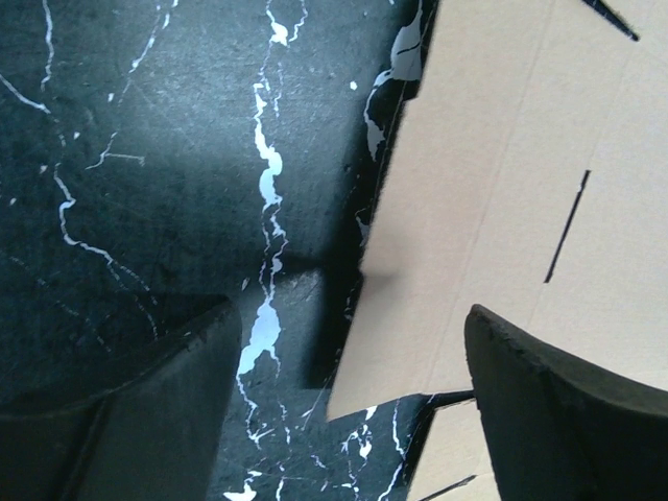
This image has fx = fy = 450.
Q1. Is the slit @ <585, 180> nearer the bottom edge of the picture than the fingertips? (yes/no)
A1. No.

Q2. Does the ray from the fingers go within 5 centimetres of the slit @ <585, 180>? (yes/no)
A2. No.

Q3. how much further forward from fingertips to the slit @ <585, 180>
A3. 8.9 centimetres.

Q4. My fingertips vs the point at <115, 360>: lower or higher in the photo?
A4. Higher.

